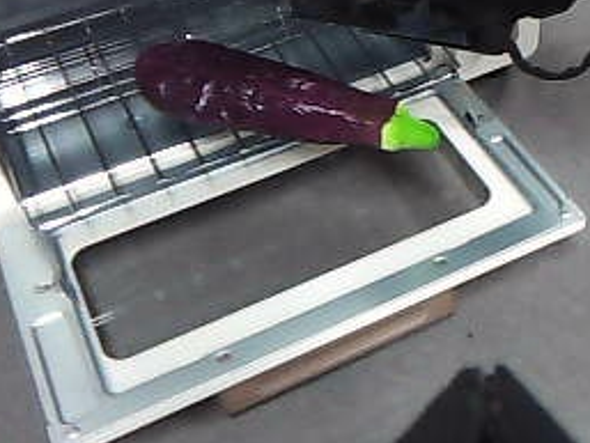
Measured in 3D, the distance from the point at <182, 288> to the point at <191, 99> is 4.4 inches.
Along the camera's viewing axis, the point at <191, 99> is 23.1 inches out.
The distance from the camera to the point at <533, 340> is 22.0 inches.
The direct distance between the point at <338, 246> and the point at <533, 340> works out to 5.3 inches.
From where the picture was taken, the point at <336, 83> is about 22.9 inches away.
